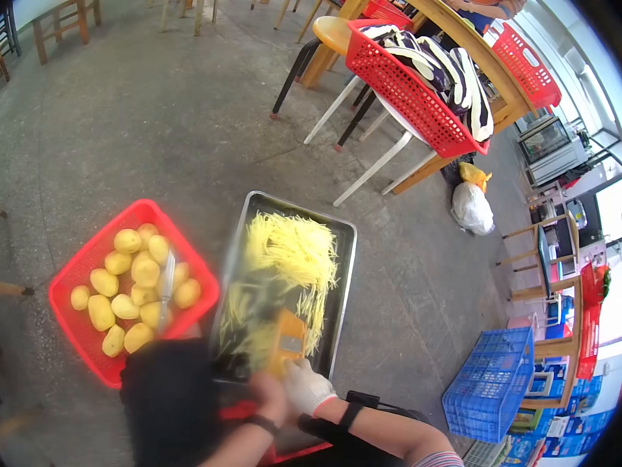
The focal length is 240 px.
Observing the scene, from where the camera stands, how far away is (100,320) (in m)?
0.36

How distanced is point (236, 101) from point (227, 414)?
1025 millimetres

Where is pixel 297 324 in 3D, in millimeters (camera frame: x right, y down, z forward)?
(-34, 253, 631)

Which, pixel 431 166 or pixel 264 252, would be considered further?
pixel 431 166

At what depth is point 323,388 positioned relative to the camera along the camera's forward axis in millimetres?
391

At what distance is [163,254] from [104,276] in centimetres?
17.1

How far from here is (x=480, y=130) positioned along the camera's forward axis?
14.55 inches

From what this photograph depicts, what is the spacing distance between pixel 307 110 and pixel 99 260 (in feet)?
2.99

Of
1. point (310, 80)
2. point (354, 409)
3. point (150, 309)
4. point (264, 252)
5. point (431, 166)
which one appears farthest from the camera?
point (310, 80)

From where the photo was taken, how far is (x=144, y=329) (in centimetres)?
43.2

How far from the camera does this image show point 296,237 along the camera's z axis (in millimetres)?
705

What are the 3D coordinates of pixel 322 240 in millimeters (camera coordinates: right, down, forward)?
(37, 23, 744)

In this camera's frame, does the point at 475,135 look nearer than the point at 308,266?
Yes

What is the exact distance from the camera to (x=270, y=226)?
693 millimetres

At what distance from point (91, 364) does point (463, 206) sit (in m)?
1.55

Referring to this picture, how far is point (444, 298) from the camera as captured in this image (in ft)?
3.20

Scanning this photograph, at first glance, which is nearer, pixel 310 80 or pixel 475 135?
pixel 475 135

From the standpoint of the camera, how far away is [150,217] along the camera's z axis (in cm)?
50.3

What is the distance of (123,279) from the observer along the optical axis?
0.46m

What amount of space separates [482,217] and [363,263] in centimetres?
83.6

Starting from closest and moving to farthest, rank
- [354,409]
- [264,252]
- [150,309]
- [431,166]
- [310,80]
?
[354,409] → [150,309] → [264,252] → [431,166] → [310,80]

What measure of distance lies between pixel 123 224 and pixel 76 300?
0.731 feet

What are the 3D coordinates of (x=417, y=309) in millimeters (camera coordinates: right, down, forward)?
(447, 311, 893)
